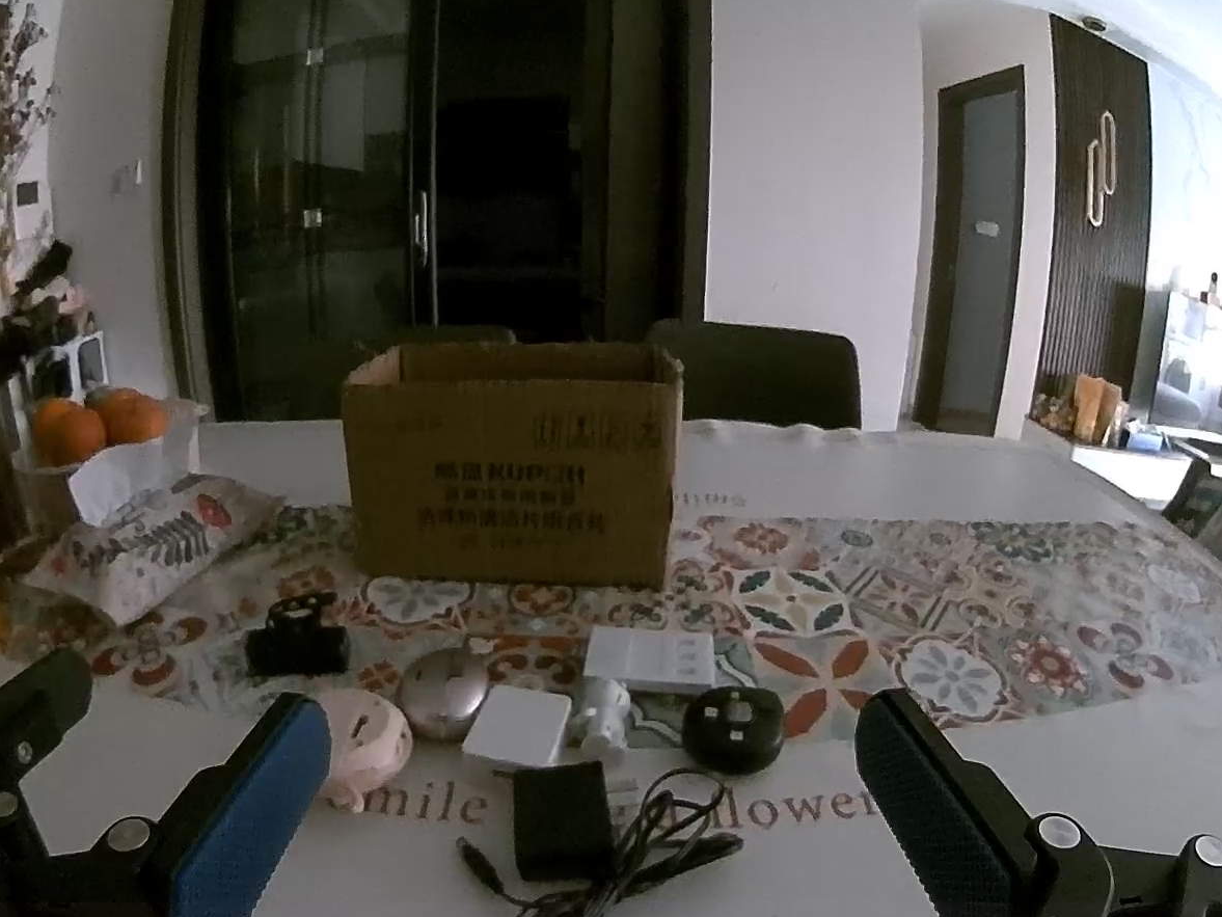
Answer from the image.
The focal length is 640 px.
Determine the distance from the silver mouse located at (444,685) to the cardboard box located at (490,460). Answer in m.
I'd say 0.162 metres.
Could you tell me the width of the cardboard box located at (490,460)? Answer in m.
0.227 metres or so.
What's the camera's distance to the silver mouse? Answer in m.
Roughly 0.319 metres.
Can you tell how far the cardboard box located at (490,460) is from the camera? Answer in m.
The cardboard box located at (490,460) sits about 0.423 metres away.
